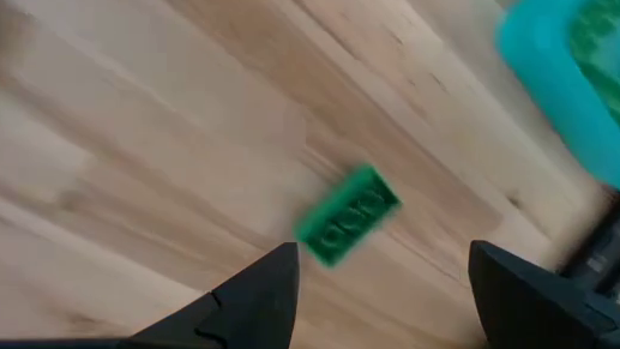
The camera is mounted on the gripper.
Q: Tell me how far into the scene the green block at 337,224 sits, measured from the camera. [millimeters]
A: 249 mm
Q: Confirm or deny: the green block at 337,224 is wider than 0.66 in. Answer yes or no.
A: yes
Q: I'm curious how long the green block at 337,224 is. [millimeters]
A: 65 mm
